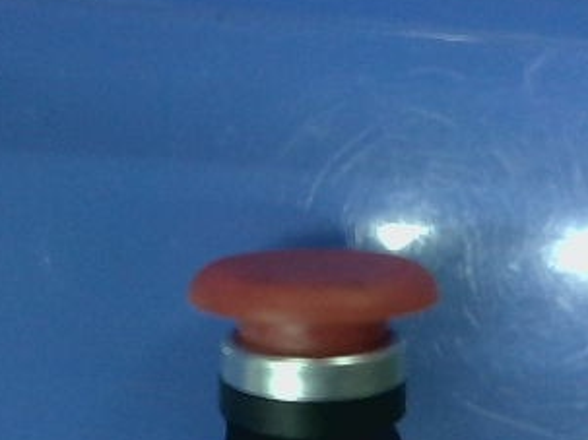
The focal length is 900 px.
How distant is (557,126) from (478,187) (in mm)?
19

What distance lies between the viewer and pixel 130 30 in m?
0.160

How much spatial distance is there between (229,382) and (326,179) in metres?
0.049

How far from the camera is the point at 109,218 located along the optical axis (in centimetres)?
16.5

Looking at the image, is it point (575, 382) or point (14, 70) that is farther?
point (575, 382)

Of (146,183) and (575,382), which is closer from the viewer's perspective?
(146,183)

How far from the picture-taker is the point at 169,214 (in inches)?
6.56

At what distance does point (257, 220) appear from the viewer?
17.0 centimetres

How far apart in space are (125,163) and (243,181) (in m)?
0.022

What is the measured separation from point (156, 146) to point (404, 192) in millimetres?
49

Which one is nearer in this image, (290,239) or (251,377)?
(251,377)

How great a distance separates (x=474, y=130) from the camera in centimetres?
17.5

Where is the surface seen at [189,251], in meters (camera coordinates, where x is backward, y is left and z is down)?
(-0.168, 0.020, 0.006)

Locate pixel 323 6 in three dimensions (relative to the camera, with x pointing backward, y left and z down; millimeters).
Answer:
(-162, -5, -39)

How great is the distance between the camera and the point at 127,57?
0.161 meters

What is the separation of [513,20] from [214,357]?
85mm

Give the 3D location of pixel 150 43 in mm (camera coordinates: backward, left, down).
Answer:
(-161, 26, -32)

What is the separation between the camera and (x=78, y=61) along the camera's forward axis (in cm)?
15.9

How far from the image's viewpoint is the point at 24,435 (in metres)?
0.167

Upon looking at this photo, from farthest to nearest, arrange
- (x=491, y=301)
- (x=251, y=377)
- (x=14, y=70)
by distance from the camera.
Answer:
(x=491, y=301) → (x=14, y=70) → (x=251, y=377)

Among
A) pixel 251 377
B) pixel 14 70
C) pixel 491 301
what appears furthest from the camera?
pixel 491 301

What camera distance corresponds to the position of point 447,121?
0.174 meters

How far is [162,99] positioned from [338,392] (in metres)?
0.064
